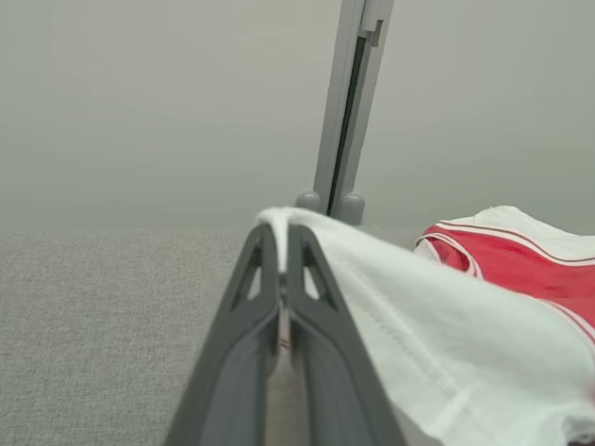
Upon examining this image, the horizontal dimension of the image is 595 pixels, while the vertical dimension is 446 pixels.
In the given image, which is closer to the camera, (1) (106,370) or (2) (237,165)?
(1) (106,370)

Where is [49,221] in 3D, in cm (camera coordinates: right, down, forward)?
(-35.8, -0.3, 66.4)

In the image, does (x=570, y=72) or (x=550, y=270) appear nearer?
(x=550, y=270)

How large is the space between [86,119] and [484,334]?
1.959ft

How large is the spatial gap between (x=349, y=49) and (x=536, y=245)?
38.0 cm

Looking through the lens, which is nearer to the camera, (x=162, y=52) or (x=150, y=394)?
(x=150, y=394)

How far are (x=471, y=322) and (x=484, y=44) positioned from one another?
633 millimetres

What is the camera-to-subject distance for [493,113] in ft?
2.33

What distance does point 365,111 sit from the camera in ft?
2.22

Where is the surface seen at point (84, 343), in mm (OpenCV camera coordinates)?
(-114, 65, 249)

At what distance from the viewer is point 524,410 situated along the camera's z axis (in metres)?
0.14

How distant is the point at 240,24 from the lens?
1.898 ft

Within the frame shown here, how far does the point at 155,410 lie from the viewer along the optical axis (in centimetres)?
21.8

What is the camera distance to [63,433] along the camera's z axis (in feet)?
0.67

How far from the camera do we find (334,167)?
0.72 metres

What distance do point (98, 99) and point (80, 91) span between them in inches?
0.90

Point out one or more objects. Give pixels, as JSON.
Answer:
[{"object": "sleeve", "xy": [443, 346]}]

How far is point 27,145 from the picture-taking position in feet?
1.98
